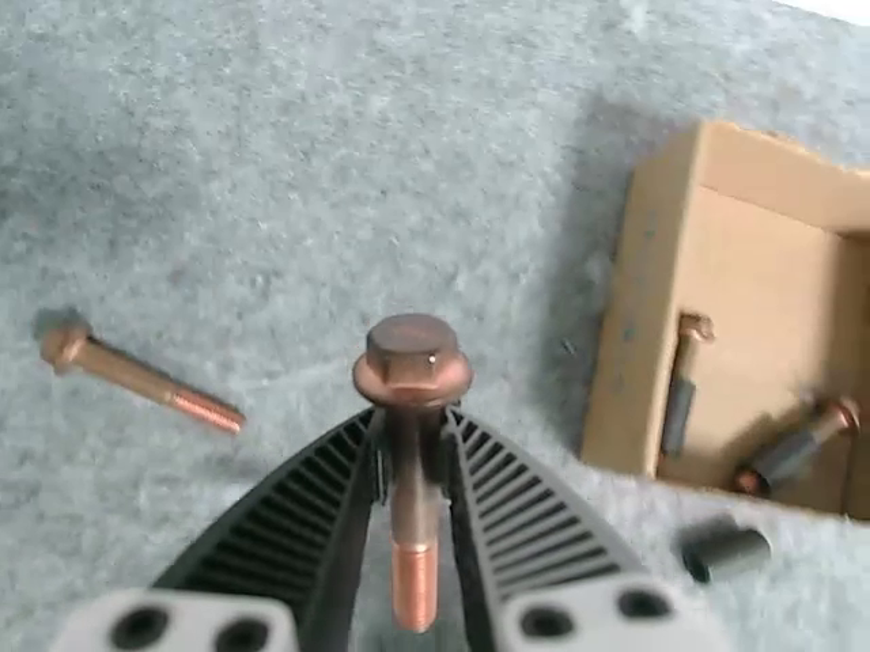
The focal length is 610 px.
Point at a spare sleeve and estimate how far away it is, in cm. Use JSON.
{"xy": [725, 552], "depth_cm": 27.4}
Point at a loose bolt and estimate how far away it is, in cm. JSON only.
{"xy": [136, 385], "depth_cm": 22.7}
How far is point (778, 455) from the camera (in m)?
0.278
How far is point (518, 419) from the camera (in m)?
0.267
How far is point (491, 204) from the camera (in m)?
0.277
